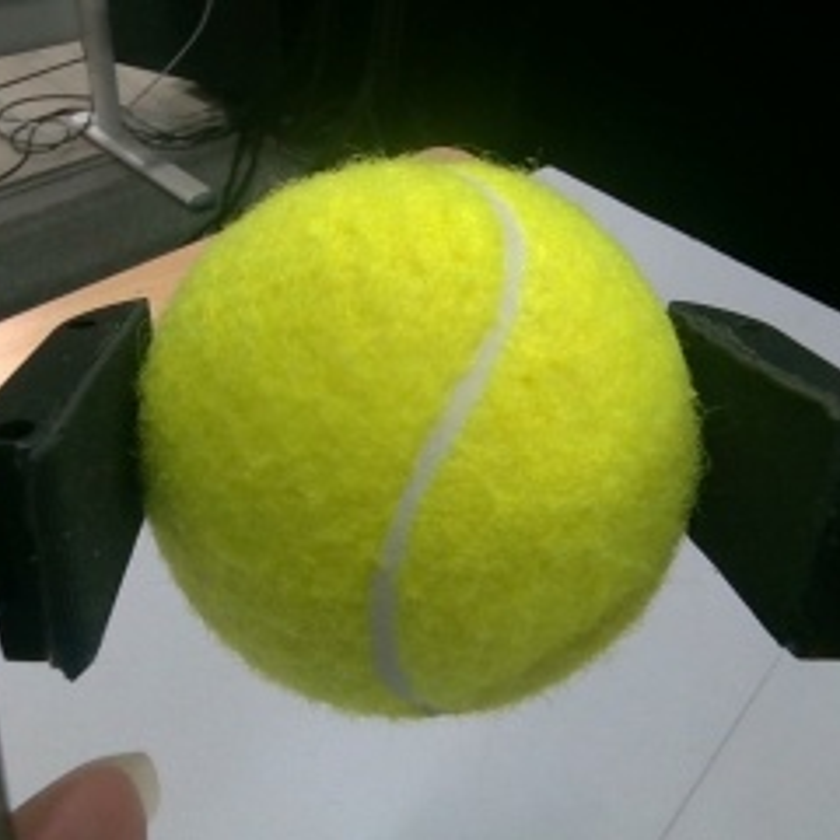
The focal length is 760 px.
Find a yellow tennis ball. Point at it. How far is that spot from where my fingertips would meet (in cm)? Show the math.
Where the fingertips would meet: at (390, 387), depth ≈ 10.8 cm
Yellow tennis ball: at (421, 411), depth ≈ 7.8 cm
Forward = object depth - fingertip depth = 7.8 - 10.8 = -3.0 cm
Right of the fingertips ≈ 0.2 cm
Down from the fingertips ≈ 0.4 cm
Total distance = √(forward² + right² + down²) = √((-3.0)² + 0.2² + 0.4²) = 3.0 cm
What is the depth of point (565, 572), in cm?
8.2
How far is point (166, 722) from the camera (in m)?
0.26
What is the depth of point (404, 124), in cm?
158.5
